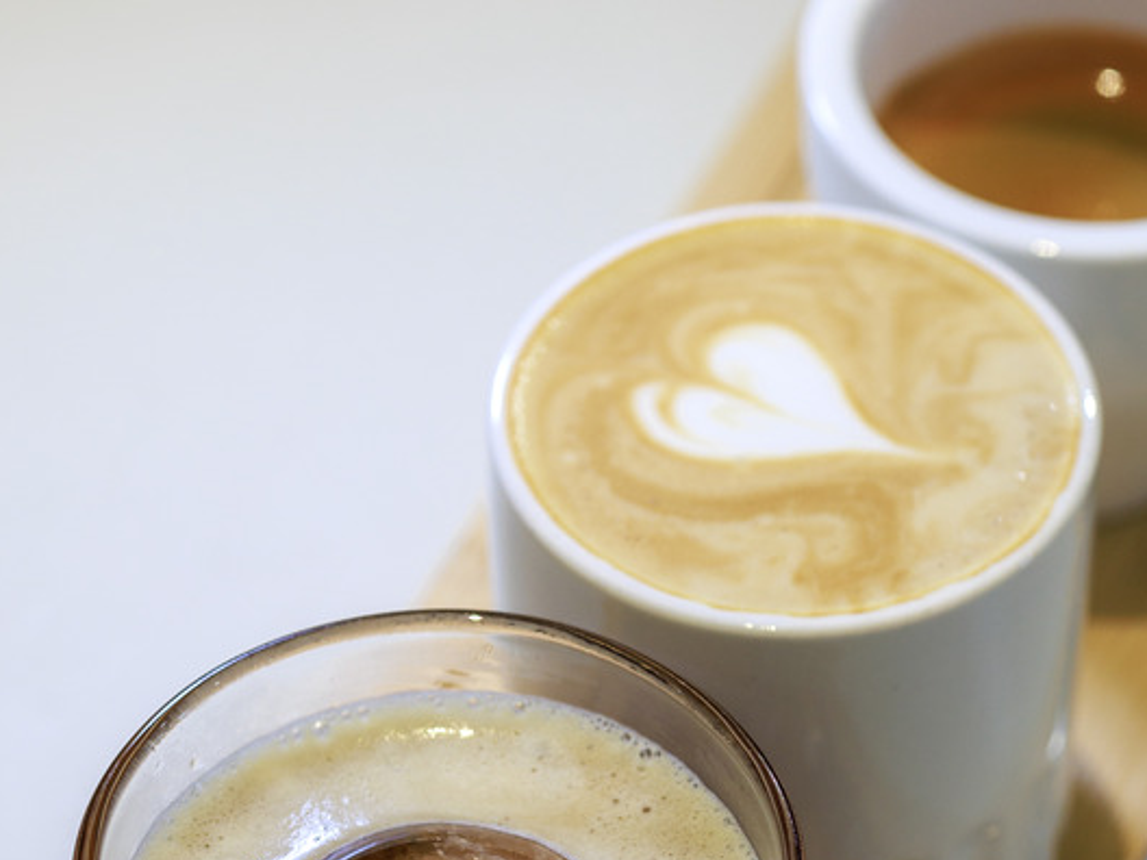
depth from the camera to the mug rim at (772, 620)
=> 0.362 m
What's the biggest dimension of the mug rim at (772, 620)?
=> 0.071 m
